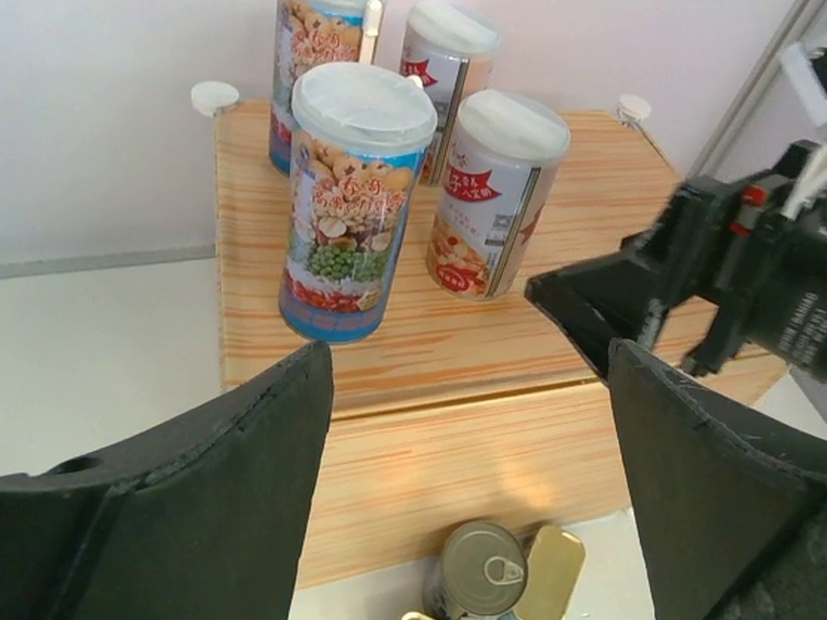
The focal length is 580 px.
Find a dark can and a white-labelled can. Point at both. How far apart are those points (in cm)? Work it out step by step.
Dark can: at (478, 580), depth ≈ 47.0 cm
White-labelled can: at (451, 42), depth ≈ 38.2 cm
Difference across the image ≈ 40.2 cm
Depth difference = 47.0 - 38.2 = 8.8 cm
Distance = √(difference across the image² + depth difference²) = √(40.2² + 8.8²) = 41.2 cm
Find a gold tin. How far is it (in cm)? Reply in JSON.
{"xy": [557, 552], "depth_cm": 55.2}
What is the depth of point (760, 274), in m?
0.233
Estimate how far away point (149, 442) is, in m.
0.084
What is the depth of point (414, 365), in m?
0.341
